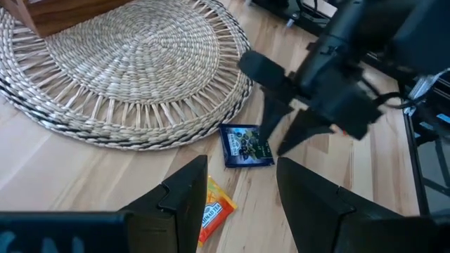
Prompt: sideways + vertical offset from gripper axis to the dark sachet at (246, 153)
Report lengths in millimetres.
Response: Move 17 millimetres right and 86 millimetres down.

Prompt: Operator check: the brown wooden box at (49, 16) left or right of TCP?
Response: Looks like left.

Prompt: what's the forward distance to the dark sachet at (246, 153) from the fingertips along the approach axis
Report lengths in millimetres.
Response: Looks like 191 millimetres.

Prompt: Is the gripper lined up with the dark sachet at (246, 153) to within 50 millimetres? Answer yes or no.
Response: No

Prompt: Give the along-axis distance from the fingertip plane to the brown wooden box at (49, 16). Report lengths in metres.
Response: Still 0.219 metres.

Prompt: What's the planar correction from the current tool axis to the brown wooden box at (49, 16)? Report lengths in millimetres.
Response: Move 235 millimetres left and 91 millimetres up.

